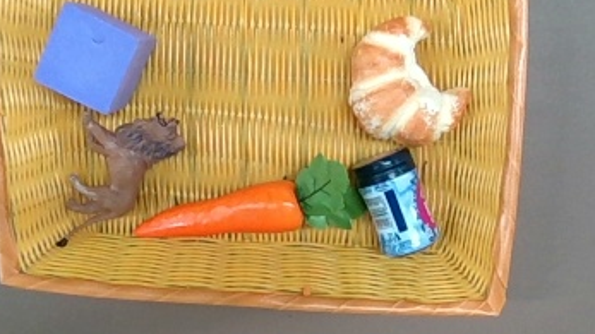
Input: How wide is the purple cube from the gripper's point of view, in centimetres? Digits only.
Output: 6.9
